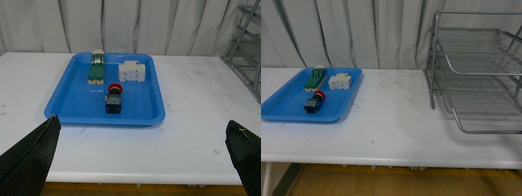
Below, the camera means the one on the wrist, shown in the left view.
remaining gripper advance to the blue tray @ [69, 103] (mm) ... 332
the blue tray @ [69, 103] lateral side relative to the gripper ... left
